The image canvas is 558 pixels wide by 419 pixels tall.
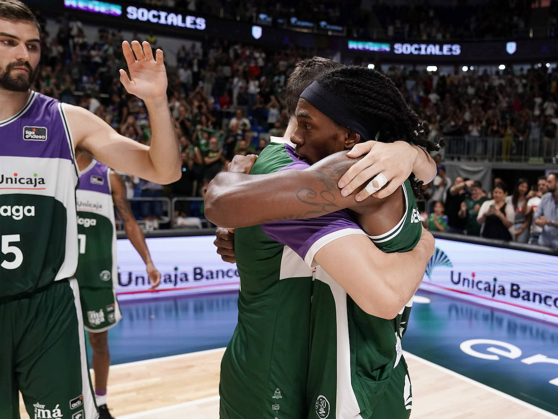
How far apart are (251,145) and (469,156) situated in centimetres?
668

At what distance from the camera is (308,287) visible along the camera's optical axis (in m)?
1.51

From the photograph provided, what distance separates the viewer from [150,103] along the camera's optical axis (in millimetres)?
1932

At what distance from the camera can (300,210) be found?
1.21 m

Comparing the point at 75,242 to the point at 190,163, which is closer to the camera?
the point at 75,242

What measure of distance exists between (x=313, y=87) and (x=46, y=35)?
14040 millimetres

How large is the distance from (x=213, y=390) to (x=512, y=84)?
17.6m

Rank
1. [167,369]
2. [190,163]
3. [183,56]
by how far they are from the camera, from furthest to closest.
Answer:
1. [183,56]
2. [190,163]
3. [167,369]

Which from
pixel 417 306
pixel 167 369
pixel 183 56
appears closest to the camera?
pixel 167 369

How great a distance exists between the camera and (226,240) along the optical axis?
174 centimetres

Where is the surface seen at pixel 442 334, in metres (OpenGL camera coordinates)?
(1.79, -1.36, -5.50)

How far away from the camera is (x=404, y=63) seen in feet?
71.4

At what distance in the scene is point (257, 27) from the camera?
1821 cm

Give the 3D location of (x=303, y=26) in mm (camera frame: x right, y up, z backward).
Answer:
(954, 7135, -19668)

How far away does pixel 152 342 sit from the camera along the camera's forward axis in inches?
200

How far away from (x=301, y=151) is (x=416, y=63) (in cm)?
2223

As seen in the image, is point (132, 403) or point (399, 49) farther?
point (399, 49)

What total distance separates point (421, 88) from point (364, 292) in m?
18.8

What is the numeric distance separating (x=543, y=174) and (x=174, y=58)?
12180 millimetres

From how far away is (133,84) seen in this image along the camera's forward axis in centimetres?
190

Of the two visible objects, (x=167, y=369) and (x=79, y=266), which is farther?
(x=167, y=369)

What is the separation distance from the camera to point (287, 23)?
19.3 m

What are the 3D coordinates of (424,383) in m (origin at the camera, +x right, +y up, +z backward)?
(1.20, -1.42, -4.14)
